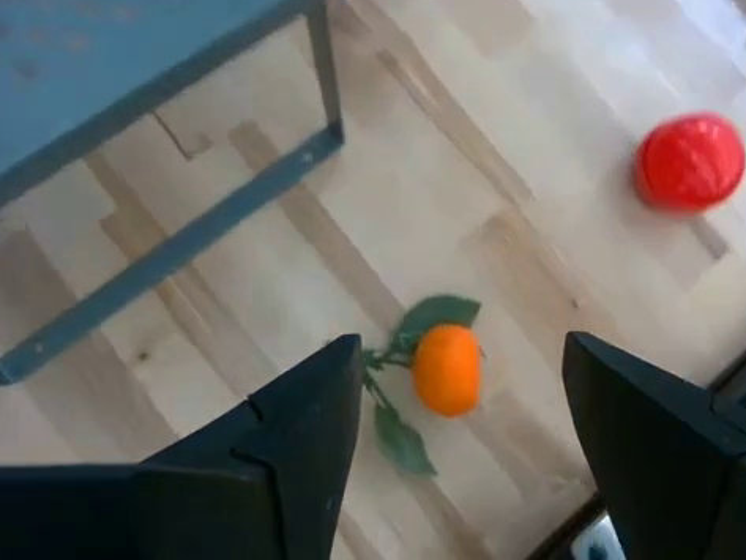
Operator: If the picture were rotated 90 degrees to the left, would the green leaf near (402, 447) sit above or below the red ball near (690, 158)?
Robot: Below.
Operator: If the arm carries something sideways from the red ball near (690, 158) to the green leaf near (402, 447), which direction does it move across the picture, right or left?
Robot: Left.
